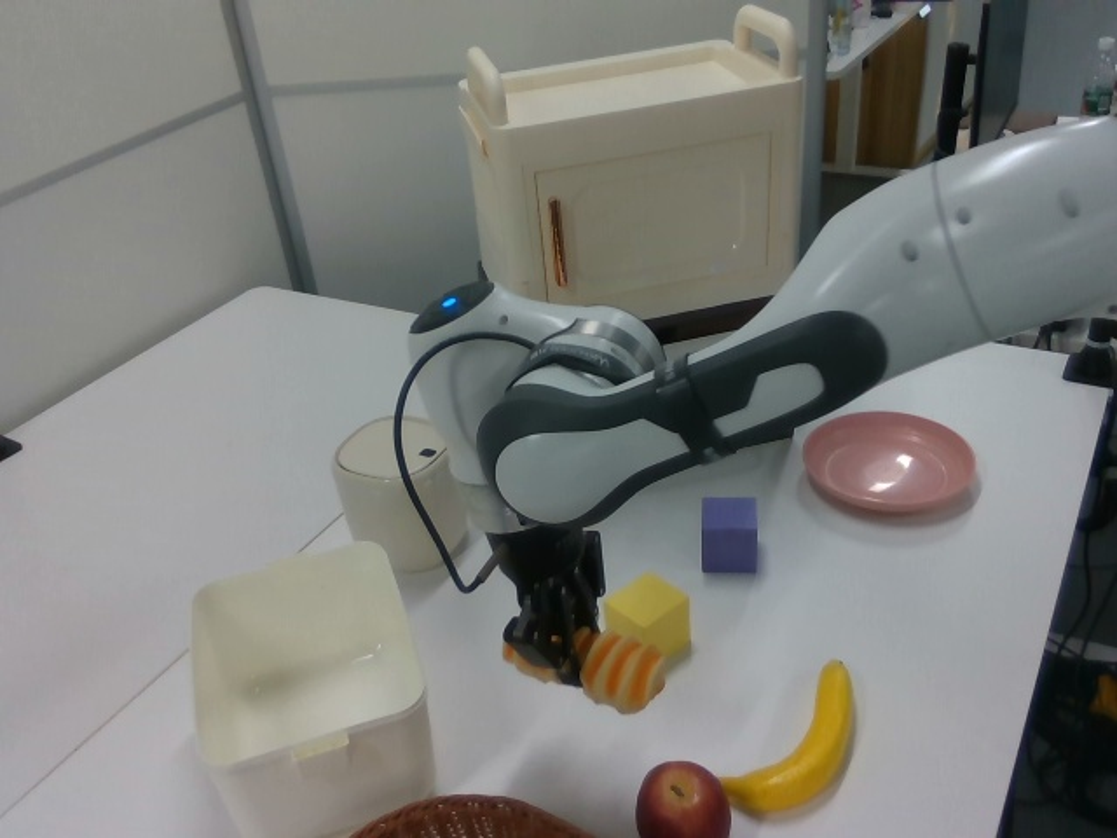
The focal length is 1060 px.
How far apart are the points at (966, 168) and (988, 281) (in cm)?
6.5
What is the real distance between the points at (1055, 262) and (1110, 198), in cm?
4.1
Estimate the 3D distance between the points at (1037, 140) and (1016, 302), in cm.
8.8
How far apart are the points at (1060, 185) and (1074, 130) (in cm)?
3.9
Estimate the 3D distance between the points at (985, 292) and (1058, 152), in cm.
8.0
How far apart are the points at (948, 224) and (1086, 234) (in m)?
0.07
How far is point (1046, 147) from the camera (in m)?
0.57
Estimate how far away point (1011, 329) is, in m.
0.60
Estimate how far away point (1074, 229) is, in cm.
55.2
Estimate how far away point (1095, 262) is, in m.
0.56
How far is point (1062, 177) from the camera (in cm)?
55.4
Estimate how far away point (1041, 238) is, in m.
0.56
